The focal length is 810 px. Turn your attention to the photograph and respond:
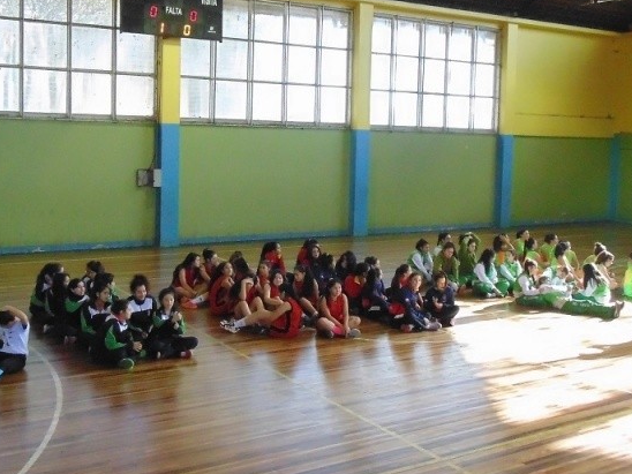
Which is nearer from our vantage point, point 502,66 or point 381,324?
point 381,324

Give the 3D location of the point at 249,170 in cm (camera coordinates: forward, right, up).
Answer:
(1705, -139, 141)

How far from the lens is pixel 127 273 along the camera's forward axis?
1286cm

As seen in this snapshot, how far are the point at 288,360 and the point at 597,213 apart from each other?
1732 cm

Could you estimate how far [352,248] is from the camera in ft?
54.2

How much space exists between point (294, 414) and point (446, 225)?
14.2m

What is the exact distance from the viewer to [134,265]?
13673 mm

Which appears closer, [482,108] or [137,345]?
[137,345]

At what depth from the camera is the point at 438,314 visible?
10.0 metres

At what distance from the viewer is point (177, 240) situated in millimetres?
16214

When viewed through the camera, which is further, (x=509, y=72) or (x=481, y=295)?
(x=509, y=72)

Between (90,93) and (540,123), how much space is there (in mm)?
12036

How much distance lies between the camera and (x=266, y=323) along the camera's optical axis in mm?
9318

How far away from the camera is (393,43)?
18.8 metres

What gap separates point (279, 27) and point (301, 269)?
8.58 meters

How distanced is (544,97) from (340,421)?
56.1ft

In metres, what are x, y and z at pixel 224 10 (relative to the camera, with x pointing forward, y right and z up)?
(16.41, -1.86, 4.59)

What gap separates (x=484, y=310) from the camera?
10.9 metres

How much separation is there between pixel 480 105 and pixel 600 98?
14.9 ft

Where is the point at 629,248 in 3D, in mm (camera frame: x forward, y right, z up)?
(17547, 6725, -245)

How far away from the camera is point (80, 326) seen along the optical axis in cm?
849

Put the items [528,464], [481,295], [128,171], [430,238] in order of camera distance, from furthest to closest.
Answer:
[430,238] > [128,171] > [481,295] > [528,464]

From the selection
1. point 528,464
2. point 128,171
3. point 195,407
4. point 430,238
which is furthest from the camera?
point 430,238
